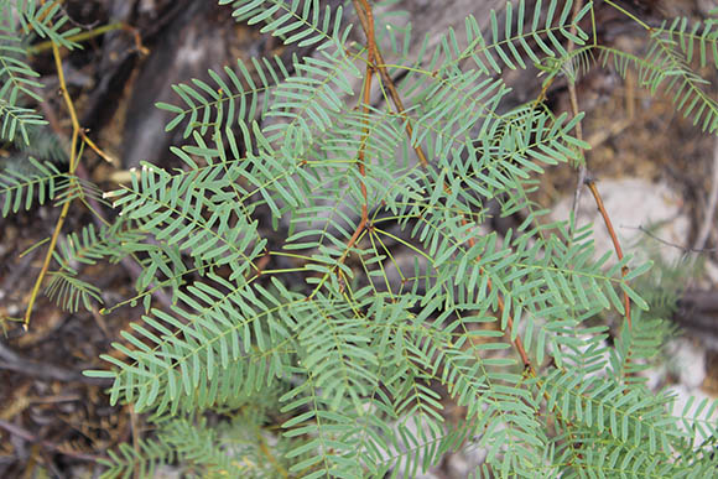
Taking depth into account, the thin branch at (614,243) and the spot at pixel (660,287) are 11.4cm apart.
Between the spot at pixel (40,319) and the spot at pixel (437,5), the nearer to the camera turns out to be the spot at pixel (437,5).
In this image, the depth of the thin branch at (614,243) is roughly 35.7cm.
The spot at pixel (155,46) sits 45.0cm from the camera.
